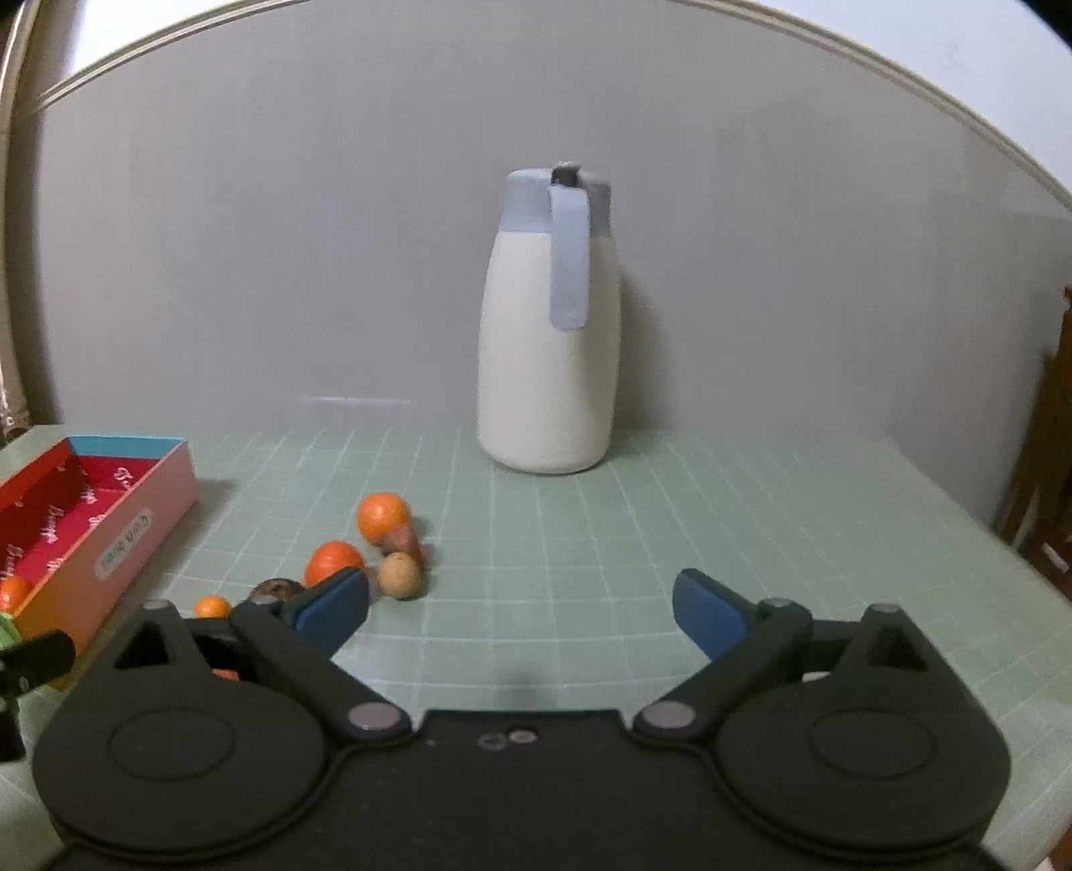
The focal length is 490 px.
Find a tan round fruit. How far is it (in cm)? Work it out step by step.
Pixel: (400, 573)
Edge pixels: (399, 551), (399, 598)
Apparent size = 598 − 551 = 47 px
Actual size ≈ 2.8 cm
Distance from the camera = focal length × actual size / apparent size = 490 × 2.8 / 47 = 29.2 cm
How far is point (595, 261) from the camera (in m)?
0.373
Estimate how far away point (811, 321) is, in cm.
51.6
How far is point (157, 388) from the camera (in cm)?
52.4
